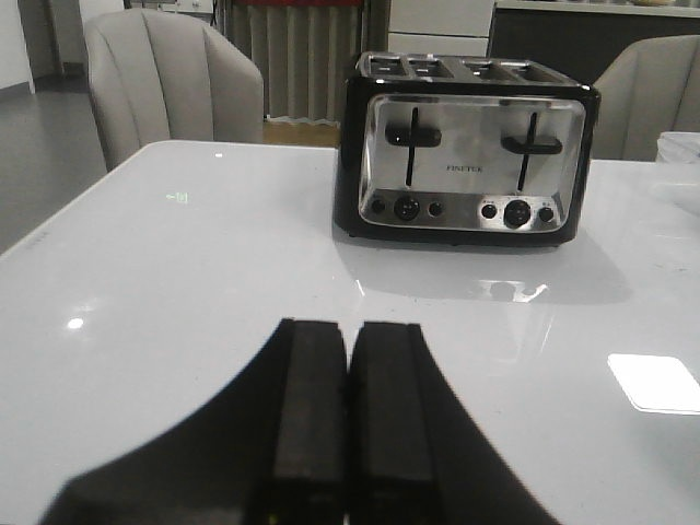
Prompt: Could you estimate how far the spot at pixel (x=392, y=317) is from the camera? No need to be exact.
Response: 46 cm.

Prompt: the depth at the spot at pixel (x=681, y=244)? No need to be exact.
Response: 63 cm.

Prompt: Pick the farther one: the spot at pixel (x=254, y=73) or the spot at pixel (x=257, y=229).
Response: The spot at pixel (x=254, y=73).

Prompt: I need the actual distance from the spot at pixel (x=257, y=229) to the spot at pixel (x=78, y=474), not the on-screen one. No need to be exact.
Response: 34 cm.

Prompt: the spot at pixel (x=566, y=136) further from lens than the spot at pixel (x=237, y=448)
Return a boolean.
Response: True

Prompt: Give me the depth of the spot at pixel (x=78, y=474). No need to be exact.
Response: 30 cm.

Prompt: Distance between the spot at pixel (x=566, y=136) and the spot at pixel (x=254, y=73) please
No need to be exact.
Response: 123 cm.

Prompt: Say how far the spot at pixel (x=237, y=448) is from the spot at pixel (x=681, y=244). No need to be exact.
Response: 68 cm.

